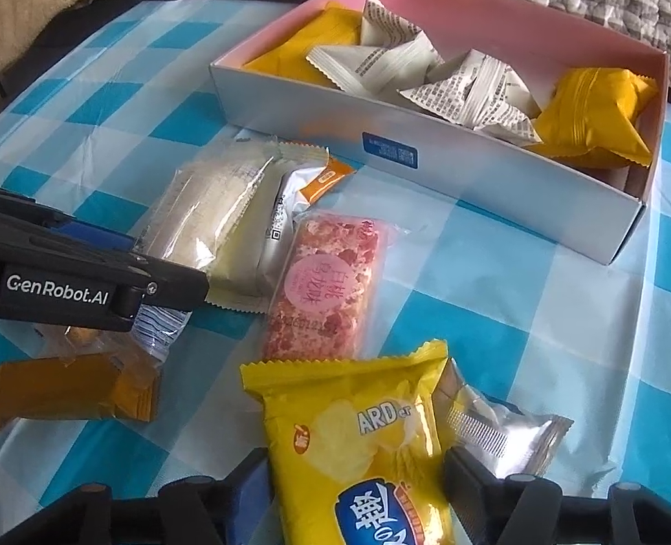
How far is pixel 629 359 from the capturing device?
7.13 inches

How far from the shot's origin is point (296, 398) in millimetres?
132

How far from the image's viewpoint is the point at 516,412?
0.565 feet

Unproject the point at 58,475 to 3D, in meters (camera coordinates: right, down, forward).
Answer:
(-0.127, 0.086, 0.177)

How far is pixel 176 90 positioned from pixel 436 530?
35.4 centimetres

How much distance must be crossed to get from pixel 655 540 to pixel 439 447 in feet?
0.26

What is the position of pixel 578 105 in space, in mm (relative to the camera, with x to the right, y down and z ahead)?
(123, -91, 218)

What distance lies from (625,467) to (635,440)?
13 millimetres

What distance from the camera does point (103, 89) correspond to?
376mm

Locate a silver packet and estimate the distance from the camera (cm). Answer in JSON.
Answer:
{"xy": [505, 430], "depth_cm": 15.3}

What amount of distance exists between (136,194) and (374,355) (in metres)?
0.19

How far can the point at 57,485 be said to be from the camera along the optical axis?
0.572 ft

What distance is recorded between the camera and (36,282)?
109 millimetres

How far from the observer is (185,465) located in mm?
173

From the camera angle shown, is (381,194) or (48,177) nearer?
(381,194)

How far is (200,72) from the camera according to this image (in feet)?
1.19

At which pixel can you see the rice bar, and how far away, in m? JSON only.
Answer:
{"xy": [213, 211], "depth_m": 0.212}

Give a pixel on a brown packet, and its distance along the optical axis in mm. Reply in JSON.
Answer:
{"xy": [71, 392], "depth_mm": 196}

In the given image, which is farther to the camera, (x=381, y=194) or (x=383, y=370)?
(x=381, y=194)

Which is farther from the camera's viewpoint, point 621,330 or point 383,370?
point 621,330

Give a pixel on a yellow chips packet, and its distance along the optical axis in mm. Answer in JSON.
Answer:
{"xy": [362, 456], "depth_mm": 133}
